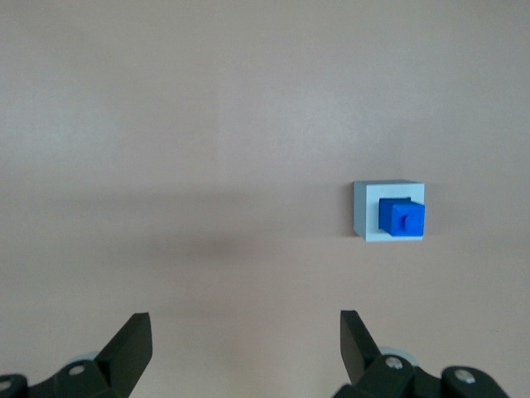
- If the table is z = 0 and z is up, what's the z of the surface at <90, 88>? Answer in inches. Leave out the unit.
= 0.0
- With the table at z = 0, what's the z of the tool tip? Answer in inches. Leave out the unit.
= 16.8
